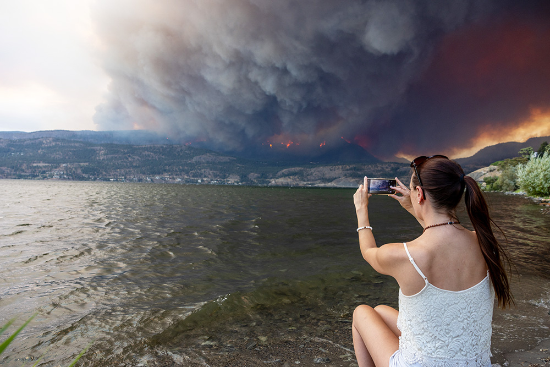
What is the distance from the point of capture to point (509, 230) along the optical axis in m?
16.6

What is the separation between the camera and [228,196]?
185 feet

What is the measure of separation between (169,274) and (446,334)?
8.55 meters

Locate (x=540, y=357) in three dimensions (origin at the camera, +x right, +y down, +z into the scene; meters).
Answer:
(3.93, 2.58, 4.29)

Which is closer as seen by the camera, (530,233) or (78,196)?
(530,233)

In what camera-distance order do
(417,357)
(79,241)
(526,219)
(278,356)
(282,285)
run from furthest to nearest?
(526,219) → (79,241) → (282,285) → (278,356) → (417,357)

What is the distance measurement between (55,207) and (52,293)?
2697 cm

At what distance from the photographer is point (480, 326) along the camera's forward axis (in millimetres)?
2441

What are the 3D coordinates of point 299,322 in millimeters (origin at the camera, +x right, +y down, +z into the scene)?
(498, 2821, 5902)

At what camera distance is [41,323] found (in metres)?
5.96

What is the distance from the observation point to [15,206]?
1150 inches

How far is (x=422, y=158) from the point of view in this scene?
2.89 meters

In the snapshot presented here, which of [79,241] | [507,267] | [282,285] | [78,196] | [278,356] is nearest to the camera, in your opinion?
[278,356]

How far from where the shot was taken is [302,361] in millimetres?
4484

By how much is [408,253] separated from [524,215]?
28.5 meters

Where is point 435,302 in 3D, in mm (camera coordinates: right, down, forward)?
(1313, 974, 2367)

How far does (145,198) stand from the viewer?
4388cm

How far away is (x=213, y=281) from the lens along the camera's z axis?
8625 millimetres

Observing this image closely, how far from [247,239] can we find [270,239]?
119 cm

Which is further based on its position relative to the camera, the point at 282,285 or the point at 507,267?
the point at 507,267

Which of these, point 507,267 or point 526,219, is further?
point 526,219

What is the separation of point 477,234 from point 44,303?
8.72 metres

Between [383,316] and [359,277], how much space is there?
19.8 ft
